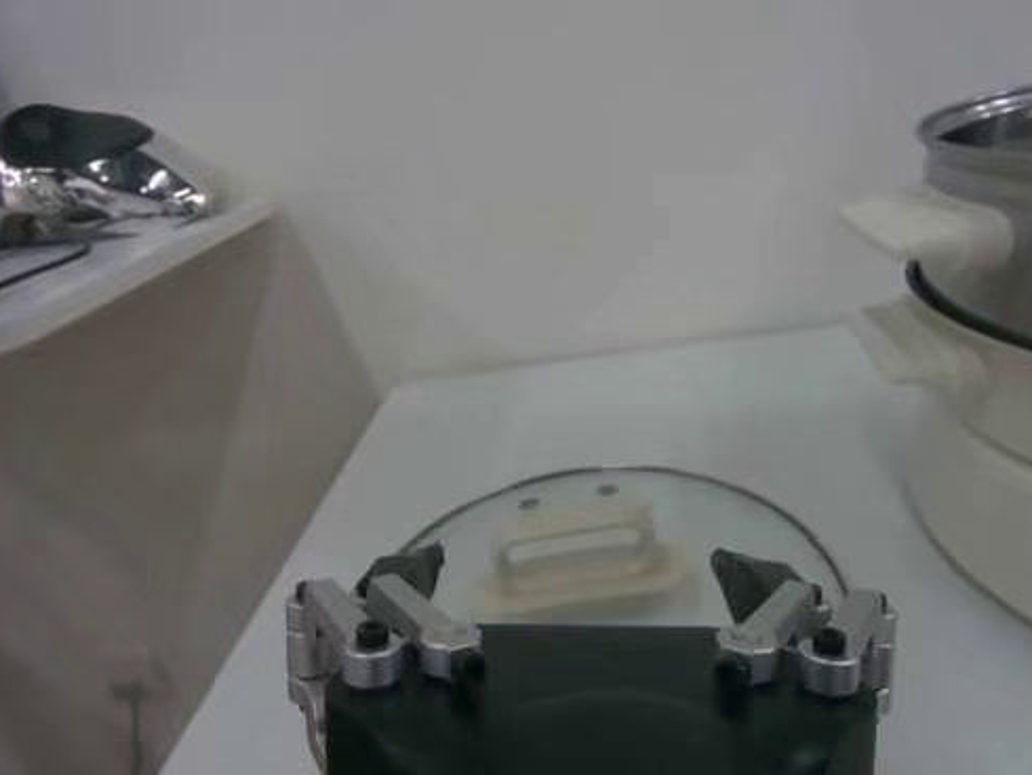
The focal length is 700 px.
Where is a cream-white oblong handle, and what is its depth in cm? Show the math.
Position in the image: (927, 226)
Endpoints: (844, 208), (1013, 244)
Span in pixels = sqrt((1013 - 844)^2 + (244 - 208)^2) = 173 px
Real span: about 7.8 cm
Depth = focal length * real span / span in pixels = 700 * 7.8 / 173 = 31.6 cm
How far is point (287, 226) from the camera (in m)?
0.685
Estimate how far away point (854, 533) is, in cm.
41.6
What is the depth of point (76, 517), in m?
0.873
